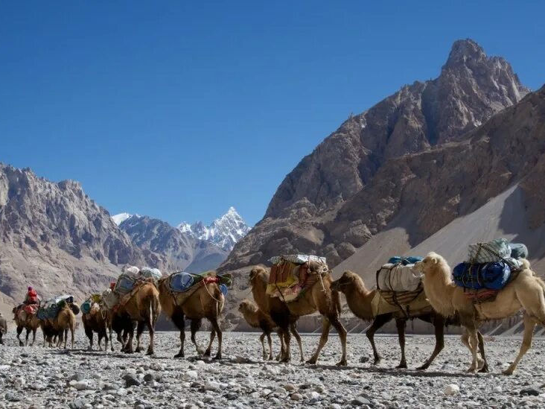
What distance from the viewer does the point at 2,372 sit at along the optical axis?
38.8ft

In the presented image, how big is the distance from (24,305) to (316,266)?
22559 millimetres

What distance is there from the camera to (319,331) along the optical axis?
70043 mm

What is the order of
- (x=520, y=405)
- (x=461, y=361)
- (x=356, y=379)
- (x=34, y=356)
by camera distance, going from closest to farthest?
(x=520, y=405), (x=356, y=379), (x=34, y=356), (x=461, y=361)

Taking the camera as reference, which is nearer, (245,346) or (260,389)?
(260,389)

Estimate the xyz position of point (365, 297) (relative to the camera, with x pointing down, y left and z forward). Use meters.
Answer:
(2.28, -2.27, 17.35)

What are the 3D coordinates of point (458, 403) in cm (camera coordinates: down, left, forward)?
(275, -257, 978)

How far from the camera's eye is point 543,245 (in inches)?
2936

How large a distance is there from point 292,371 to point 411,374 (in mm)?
2421

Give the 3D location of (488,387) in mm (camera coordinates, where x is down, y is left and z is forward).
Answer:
(3009, -3554, 11626)

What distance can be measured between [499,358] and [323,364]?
811 centimetres

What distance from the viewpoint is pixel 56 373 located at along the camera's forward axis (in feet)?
40.2

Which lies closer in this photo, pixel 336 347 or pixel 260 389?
pixel 260 389

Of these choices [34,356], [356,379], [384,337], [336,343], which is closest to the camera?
[356,379]

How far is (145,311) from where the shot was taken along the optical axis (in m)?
20.2

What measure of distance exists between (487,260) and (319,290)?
14.2 feet

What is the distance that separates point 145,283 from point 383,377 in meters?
9.20

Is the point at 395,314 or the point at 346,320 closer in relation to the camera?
the point at 395,314

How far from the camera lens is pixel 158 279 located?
21702mm

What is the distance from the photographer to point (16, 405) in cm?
890

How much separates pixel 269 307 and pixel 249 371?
15.8ft

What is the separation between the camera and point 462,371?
52.0 ft

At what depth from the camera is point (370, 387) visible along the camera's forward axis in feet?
37.4
